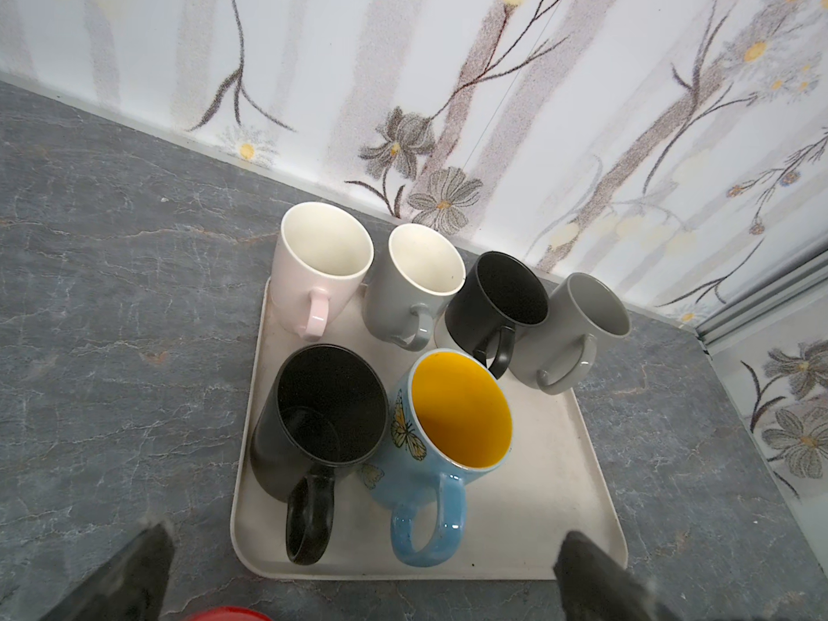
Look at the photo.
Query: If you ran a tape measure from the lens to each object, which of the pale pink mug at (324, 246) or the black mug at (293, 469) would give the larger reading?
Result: the pale pink mug
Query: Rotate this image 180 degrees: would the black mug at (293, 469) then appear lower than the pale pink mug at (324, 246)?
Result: no
